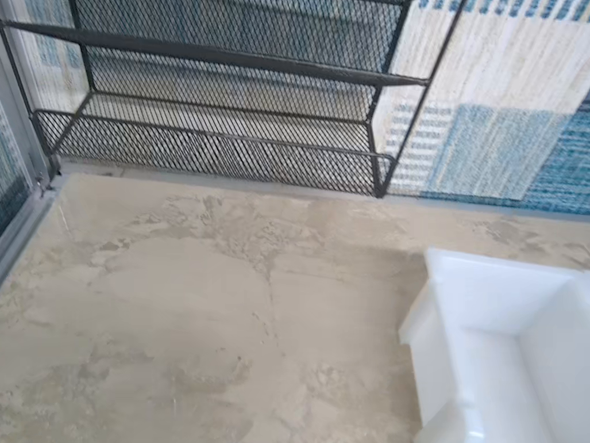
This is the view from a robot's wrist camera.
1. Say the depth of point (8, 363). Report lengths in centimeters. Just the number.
27.6
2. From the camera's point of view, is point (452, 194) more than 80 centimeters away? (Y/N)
N.
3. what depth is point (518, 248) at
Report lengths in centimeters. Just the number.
45.9
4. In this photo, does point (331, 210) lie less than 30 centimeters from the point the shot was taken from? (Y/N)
N.
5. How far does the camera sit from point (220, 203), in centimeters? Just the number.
44.8
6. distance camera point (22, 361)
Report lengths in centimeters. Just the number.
27.9
